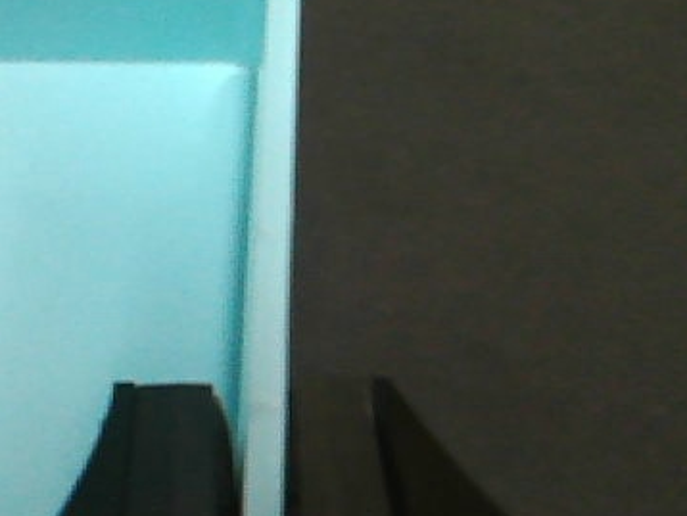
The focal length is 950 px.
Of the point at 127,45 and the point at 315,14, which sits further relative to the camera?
the point at 315,14

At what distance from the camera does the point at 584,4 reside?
2.052 ft

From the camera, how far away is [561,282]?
0.498 metres

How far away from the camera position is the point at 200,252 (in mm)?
231

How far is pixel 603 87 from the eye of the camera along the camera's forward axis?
1.910ft

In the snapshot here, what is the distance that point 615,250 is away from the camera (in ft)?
1.678

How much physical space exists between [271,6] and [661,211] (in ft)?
1.421

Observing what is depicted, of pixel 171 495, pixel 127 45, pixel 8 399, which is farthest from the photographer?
pixel 127 45

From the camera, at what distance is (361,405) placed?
4.23 inches

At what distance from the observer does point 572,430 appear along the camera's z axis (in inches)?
17.96

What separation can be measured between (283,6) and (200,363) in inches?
4.28

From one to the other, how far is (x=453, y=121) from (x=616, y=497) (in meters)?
0.224

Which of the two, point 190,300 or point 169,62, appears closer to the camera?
point 190,300

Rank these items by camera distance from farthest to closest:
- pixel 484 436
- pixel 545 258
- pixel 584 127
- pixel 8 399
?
pixel 584 127
pixel 545 258
pixel 484 436
pixel 8 399

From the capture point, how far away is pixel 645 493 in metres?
0.443

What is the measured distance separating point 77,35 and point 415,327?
0.273 m

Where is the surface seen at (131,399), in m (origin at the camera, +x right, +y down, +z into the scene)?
(-0.024, 0.016, 0.110)

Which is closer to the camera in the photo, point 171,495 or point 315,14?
point 171,495

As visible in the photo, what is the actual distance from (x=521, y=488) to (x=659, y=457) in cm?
6.5

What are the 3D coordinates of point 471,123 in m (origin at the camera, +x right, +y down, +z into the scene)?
(0.074, -0.079, 0.559)

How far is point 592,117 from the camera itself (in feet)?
1.858

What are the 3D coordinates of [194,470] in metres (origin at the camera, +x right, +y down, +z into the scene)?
(-0.015, 0.022, 0.097)

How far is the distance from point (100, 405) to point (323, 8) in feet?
1.439
